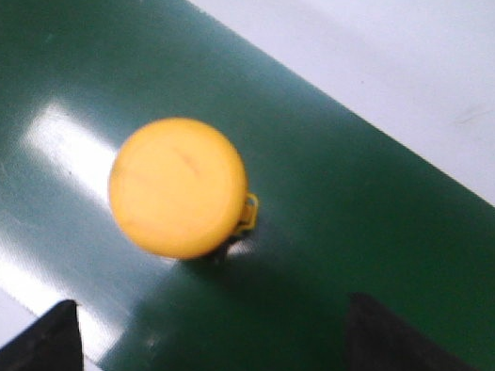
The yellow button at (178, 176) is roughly 3.4 centimetres across.
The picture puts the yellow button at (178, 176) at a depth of 11.3 centimetres.
